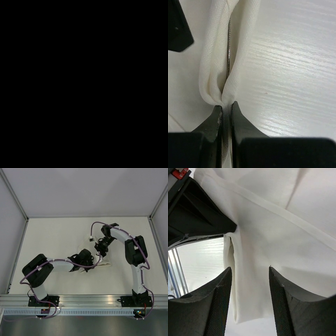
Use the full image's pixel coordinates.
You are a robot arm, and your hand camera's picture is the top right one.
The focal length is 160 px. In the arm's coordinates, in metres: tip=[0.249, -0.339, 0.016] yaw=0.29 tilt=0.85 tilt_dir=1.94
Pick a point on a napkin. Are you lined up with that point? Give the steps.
Napkin: at (214, 57)
Going straight down, the gripper lands at: (227, 104)
Error right in the image ≈ -0.009 m
Error up in the image ≈ 0.043 m
Image right, in the arm's axes = (cos(yaw), sin(yaw)) = (cos(0.29), sin(0.29)) = (0.958, 0.286)
Image up, in the arm's axes = (-sin(yaw), cos(yaw)) = (-0.286, 0.958)
Move = error right * image right + error up * image up = -0.009 * (0.958, 0.286) + 0.043 * (-0.286, 0.958) = (-0.021, 0.039) m
New position = tip + move = (0.249, -0.339) + (-0.021, 0.039) = (0.228, -0.300) m
Distance to move = sqrt((-0.021)^2 + 0.039^2) = 0.044 m
Lined up (within 0.02 m)? 0.044 >= 0.02, so no
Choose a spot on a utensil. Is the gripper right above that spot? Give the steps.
Utensil: at (229, 49)
Going straight down, the gripper lands at: (227, 104)
Error right in the image ≈ 0.003 m
Error up in the image ≈ 0.051 m
Image right, in the arm's axes = (cos(yaw), sin(yaw)) = (cos(0.29), sin(0.29)) = (0.958, 0.286)
Image up, in the arm's axes = (-sin(yaw), cos(yaw)) = (-0.286, 0.958)
Move = error right * image right + error up * image up = 0.003 * (0.958, 0.286) + 0.051 * (-0.286, 0.958) = (-0.012, 0.050) m
New position = tip + move = (0.249, -0.339) + (-0.012, 0.050) = (0.237, -0.289) m
Distance to move = sqrt((-0.012)^2 + 0.050^2) = 0.051 m
Lined up (within 0.02 m)? 0.051 >= 0.02, so no
